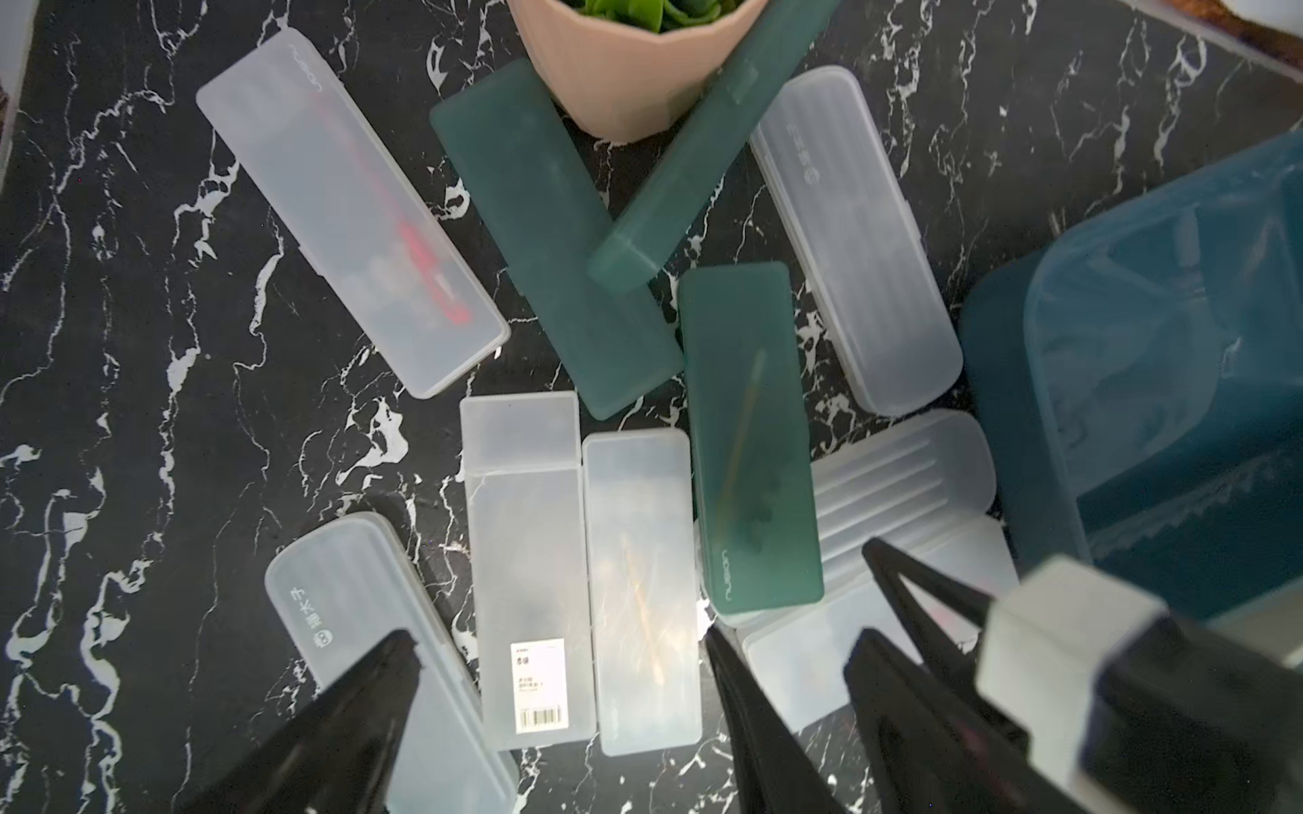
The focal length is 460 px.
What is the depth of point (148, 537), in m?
0.280
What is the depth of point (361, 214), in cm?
25.9
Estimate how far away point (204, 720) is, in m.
0.290
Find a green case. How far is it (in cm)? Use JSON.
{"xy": [753, 484], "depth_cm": 24.9}
